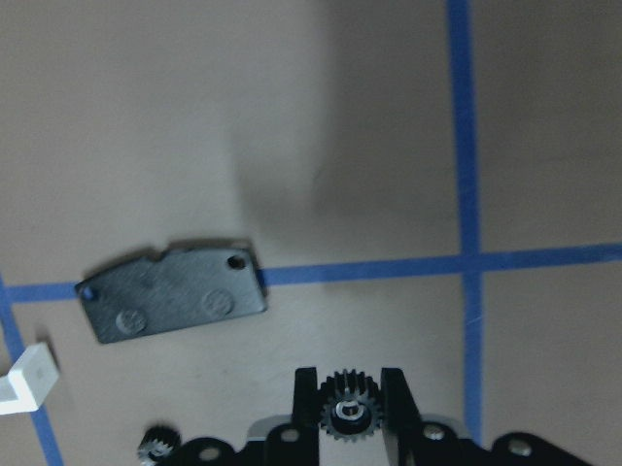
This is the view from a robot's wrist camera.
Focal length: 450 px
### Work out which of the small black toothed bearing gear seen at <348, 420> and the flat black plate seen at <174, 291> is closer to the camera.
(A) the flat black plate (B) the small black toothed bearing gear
(B) the small black toothed bearing gear

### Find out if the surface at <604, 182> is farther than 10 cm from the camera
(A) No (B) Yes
(B) Yes

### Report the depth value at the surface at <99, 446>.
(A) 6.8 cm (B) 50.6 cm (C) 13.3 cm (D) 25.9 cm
(D) 25.9 cm

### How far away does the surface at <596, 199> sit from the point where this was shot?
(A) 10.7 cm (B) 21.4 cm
(B) 21.4 cm

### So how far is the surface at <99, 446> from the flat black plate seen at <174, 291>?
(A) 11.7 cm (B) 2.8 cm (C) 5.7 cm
(A) 11.7 cm

